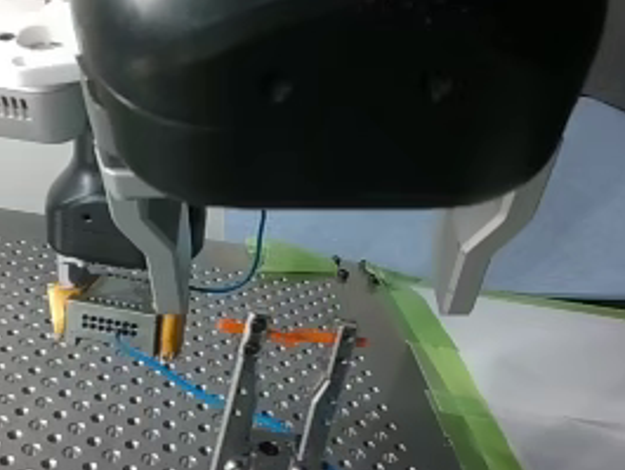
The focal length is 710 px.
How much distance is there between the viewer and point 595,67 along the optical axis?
1.157m

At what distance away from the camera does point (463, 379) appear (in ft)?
1.753

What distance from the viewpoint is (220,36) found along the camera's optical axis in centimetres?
7.3

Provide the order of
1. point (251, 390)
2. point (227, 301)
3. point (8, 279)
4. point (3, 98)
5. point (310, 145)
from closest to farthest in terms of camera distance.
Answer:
point (310, 145)
point (251, 390)
point (3, 98)
point (8, 279)
point (227, 301)

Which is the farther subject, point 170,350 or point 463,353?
point 463,353

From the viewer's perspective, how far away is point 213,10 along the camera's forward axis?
0.237 ft

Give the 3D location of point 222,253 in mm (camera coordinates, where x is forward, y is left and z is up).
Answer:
(643, 81, -17)

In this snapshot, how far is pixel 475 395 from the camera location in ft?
1.693

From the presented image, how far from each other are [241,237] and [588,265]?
1.271 ft

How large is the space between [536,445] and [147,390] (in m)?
0.258

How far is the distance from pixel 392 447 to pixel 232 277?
22.6 cm

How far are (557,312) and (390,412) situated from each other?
32.4 centimetres

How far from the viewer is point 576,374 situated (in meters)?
0.607

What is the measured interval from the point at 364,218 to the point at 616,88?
56.1cm

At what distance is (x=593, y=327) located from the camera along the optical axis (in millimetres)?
712

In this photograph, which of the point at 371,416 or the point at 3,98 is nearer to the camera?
the point at 3,98

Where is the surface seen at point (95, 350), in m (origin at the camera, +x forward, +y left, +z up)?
(0.453, 0.140, -0.075)

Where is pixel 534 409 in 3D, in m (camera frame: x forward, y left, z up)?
(0.528, -0.160, -0.126)

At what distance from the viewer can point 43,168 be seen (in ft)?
3.436

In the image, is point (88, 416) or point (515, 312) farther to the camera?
point (515, 312)

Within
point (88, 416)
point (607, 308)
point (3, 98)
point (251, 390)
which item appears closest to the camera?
point (251, 390)

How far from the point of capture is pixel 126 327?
33.6 cm

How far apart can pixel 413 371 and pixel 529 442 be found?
0.090 metres
